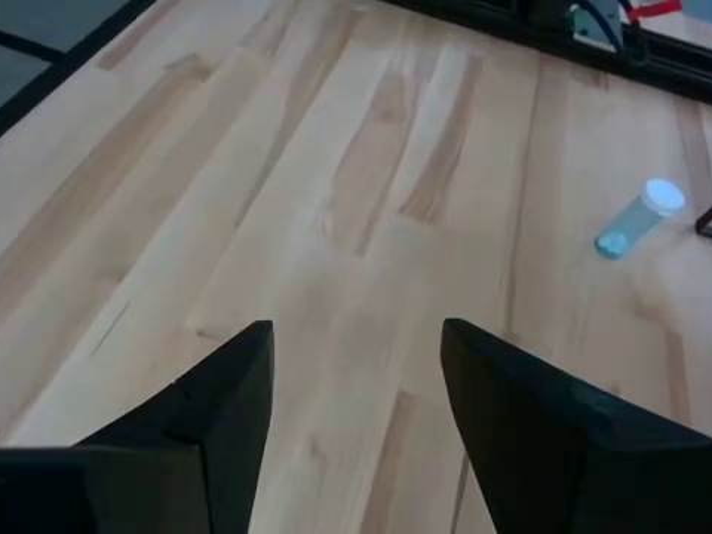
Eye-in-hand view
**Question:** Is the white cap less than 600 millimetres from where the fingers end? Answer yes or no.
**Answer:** yes

